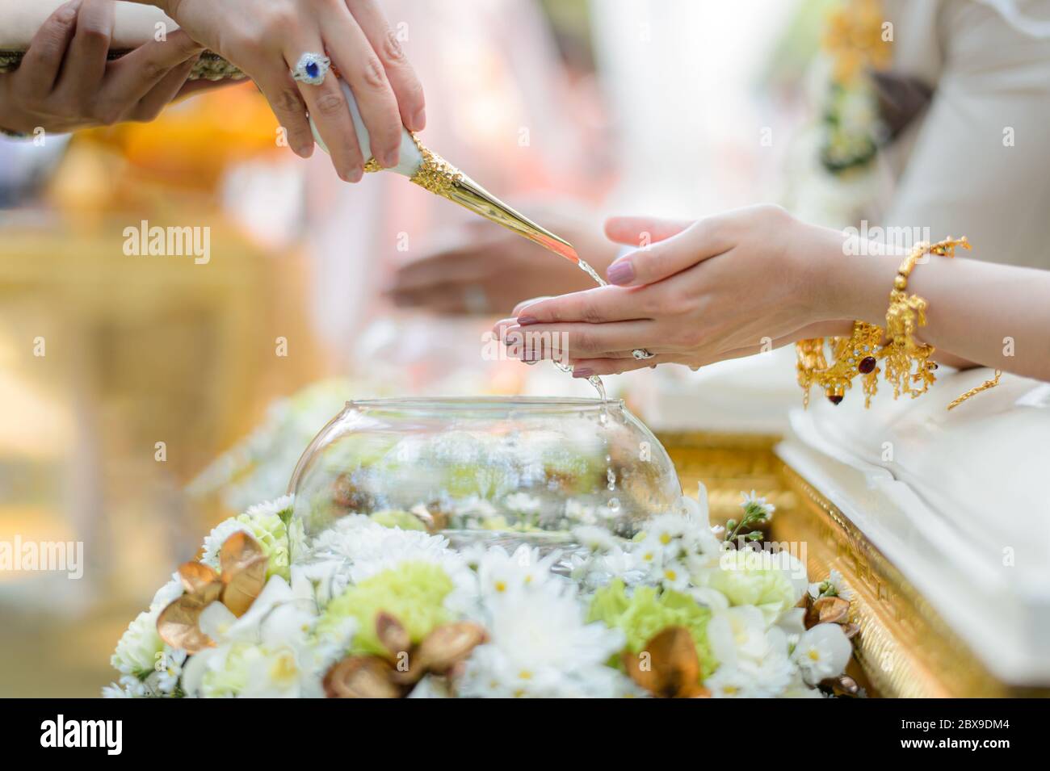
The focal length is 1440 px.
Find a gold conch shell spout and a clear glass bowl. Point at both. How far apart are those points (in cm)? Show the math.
Gold conch shell spout: at (478, 199), depth ≈ 72.2 cm
Clear glass bowl: at (487, 469), depth ≈ 66.2 cm
Offset in the image plane ≈ 13.2 cm
Depth offset = 72.2 - 66.2 = 6.0 cm
Distance = √(offset in the image plane² + depth offset²) = √(13.2² + 6.0²) = 14.5 cm
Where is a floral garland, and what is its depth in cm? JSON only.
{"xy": [492, 613], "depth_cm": 58.5}
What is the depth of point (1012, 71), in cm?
88.1
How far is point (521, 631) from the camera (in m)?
0.580
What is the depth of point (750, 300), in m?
0.718
